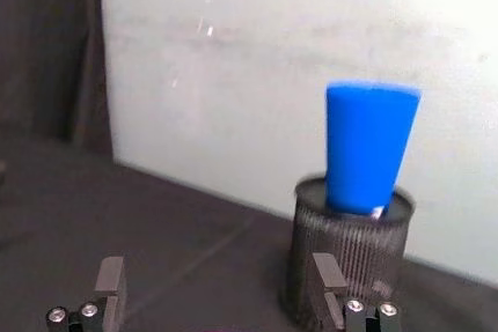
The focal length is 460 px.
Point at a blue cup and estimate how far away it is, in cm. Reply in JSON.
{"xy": [368, 115], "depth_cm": 29.4}
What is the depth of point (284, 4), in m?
0.76
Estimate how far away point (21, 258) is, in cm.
41.3
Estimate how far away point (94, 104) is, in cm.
102.5
